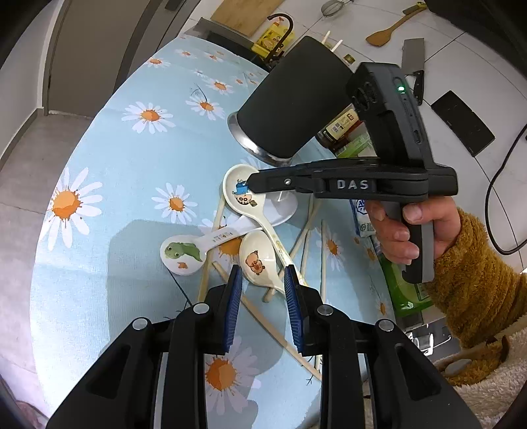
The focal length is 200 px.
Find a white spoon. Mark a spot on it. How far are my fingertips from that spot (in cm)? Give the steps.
Where the fingertips would meet: at (264, 274), depth ~ 13.1 cm
White spoon: at (257, 250), depth ~ 17.2 cm
Ahead = object depth - fingertip depth = 17.2 - 13.1 = 4.1 cm
Right of the fingertips ~ -0.6 cm
Down from the fingertips ~ -0.9 cm
Distance = sqrt(ahead**2 + right**2 + down**2) = sqrt(4.1**2 + (-0.6)**2 + (-0.9)**2) = 4.2 cm
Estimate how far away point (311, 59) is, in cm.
16.7
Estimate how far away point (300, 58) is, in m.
0.173
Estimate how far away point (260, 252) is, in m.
0.174
